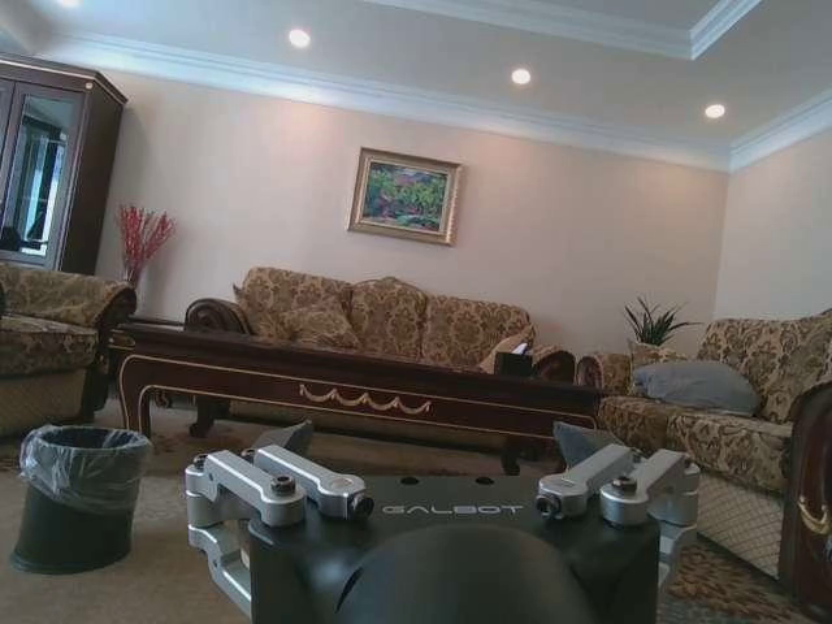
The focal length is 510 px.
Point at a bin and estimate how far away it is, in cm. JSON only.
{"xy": [77, 498], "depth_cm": 105.8}
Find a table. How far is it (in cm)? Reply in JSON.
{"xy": [352, 376], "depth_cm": 177.1}
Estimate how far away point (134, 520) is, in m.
1.374
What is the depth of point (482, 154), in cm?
400.2
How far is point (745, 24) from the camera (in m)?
2.713
